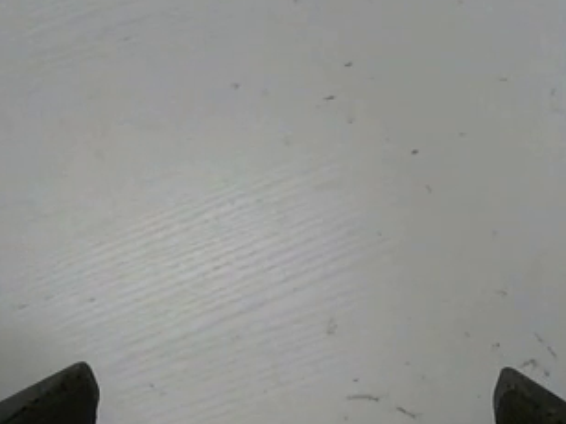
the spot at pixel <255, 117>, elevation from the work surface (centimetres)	0.0
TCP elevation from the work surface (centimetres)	21.0
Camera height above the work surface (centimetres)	36.0
